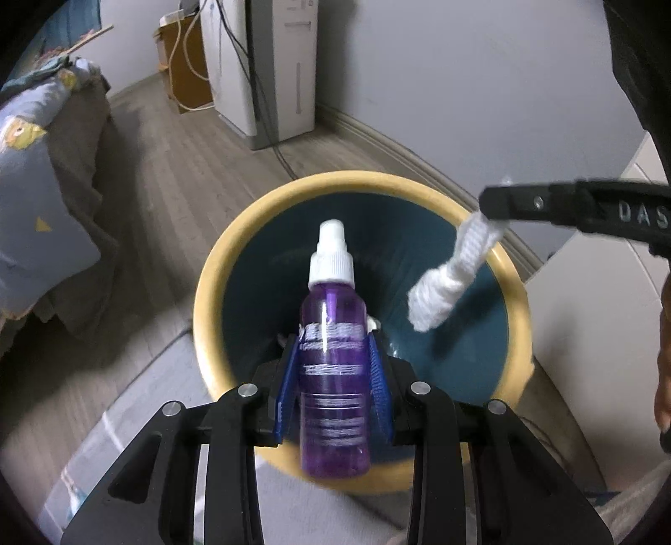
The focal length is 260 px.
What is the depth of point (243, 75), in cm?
48.8
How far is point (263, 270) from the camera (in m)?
0.226
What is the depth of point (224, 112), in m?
0.740
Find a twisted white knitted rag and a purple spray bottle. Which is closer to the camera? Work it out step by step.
Twisted white knitted rag: pixel (462, 266), depth: about 14.1 cm
Purple spray bottle: pixel (334, 385), depth: about 9.5 cm
Depths: 9.5 < 14.1
Closer to the camera: purple spray bottle
